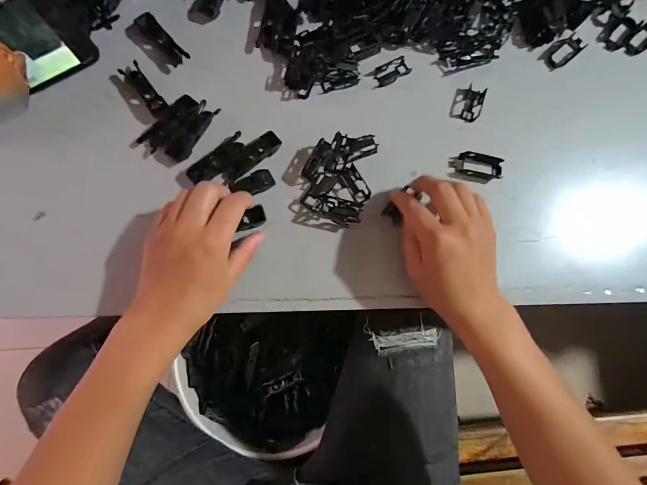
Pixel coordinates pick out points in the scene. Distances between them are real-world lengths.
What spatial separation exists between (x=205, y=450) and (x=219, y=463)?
2.4cm

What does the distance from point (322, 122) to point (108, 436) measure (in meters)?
0.328

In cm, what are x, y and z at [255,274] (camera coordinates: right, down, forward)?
(-6.4, 2.9, 32.2)

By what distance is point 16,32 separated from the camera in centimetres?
29.6

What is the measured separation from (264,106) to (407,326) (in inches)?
12.24

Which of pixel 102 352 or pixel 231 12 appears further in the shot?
pixel 231 12

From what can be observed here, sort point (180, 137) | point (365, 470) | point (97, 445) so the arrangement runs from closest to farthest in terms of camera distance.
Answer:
point (97, 445), point (180, 137), point (365, 470)

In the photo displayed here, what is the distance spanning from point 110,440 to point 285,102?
1.080 ft

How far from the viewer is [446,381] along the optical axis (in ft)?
1.446

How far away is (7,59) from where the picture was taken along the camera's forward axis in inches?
11.89

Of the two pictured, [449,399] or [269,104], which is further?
[449,399]

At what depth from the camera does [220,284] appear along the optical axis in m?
0.276

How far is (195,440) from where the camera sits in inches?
18.05

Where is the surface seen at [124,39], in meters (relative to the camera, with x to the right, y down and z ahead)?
(-0.206, -0.212, 0.351)

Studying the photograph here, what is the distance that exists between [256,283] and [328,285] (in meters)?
0.068

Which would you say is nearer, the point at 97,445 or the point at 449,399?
the point at 97,445

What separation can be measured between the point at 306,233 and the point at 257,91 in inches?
6.18

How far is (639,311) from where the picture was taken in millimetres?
875

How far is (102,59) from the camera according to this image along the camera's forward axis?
0.342 m

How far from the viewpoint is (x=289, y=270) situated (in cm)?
32.6

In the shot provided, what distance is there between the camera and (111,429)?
259 mm

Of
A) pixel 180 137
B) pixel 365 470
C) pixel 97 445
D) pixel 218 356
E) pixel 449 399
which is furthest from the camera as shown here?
pixel 218 356

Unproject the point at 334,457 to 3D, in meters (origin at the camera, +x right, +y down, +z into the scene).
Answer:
(0.014, 0.259, 0.417)
